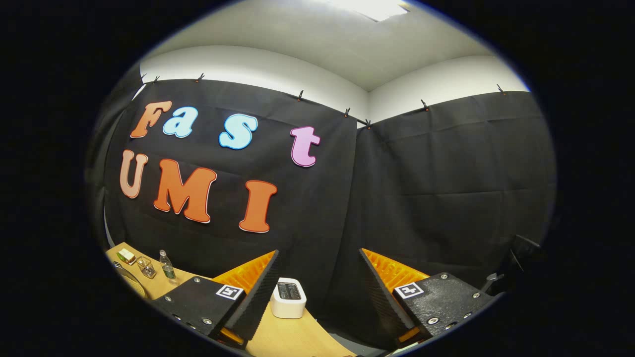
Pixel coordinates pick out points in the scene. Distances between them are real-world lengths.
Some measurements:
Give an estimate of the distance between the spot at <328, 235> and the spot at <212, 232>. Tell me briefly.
I get 68.1 centimetres.

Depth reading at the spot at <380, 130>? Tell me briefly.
109.7 centimetres.

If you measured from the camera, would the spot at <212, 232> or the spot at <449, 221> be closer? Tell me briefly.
Going with the spot at <449, 221>.

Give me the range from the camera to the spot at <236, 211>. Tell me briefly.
It's about 73.3 centimetres away.

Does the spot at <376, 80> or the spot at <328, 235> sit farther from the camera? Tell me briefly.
The more distant is the spot at <376, 80>.

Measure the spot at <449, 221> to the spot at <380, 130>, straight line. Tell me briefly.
Best guess: 88.2 centimetres.

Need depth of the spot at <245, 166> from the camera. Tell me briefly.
Roughly 77.2 centimetres.

